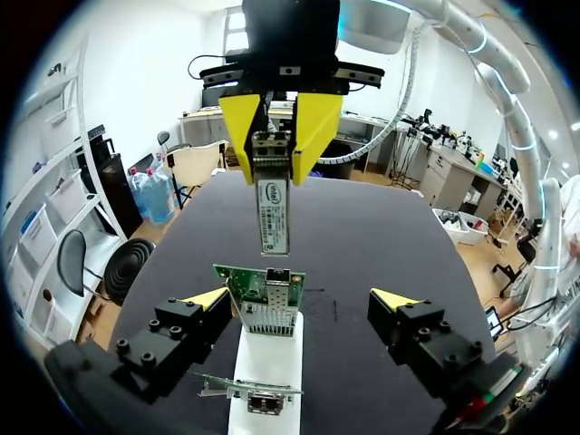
- Depth to the optical module, please. Round it.
- That's 11 cm.
- How far off is the surface at (419, 274) from the surface at (437, 272)? Round it.
- That's roughly 5 cm.
- Taking depth into account, what's the distance between the green network card at (262, 294) and the surface at (384, 232)? Round it.
- About 33 cm apart.
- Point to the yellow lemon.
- I can't see the yellow lemon here.
- how far apart the surface at (328, 270) and the surface at (236, 299)
Round it.
- About 19 cm apart.
